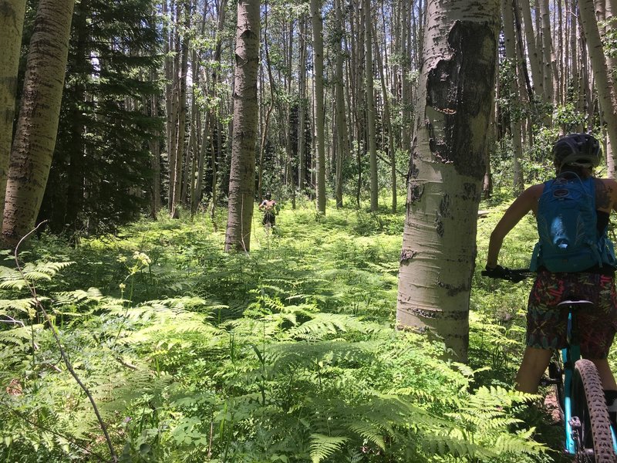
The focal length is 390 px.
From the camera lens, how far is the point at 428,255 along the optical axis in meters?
2.49

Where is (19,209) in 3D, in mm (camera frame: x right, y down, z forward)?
(-3504, -267, 4742)

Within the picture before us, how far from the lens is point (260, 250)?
19.5 feet

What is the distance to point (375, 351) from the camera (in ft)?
7.48

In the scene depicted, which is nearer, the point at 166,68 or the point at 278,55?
the point at 278,55

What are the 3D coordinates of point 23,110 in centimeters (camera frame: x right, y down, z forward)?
(-343, -145, 470)

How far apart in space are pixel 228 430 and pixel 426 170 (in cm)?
185

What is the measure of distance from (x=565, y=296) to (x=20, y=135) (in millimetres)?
5721

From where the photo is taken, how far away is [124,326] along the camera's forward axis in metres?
2.66

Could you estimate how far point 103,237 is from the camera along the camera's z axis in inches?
344

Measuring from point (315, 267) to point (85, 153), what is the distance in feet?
22.9

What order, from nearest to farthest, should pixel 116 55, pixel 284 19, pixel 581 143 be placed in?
pixel 581 143, pixel 116 55, pixel 284 19

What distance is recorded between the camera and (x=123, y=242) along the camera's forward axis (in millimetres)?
8516

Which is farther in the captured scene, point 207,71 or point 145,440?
point 207,71

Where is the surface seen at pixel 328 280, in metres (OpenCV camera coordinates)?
(0.22, 0.53, 4.21)

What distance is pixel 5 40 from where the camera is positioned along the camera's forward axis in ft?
12.5

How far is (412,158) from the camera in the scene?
2.59 m

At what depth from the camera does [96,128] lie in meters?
8.94

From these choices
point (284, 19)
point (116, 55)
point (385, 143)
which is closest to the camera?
point (116, 55)

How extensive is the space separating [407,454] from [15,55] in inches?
193

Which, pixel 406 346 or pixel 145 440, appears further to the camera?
pixel 406 346

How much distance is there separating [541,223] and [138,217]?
9099mm

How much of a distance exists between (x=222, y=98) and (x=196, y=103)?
1312 millimetres
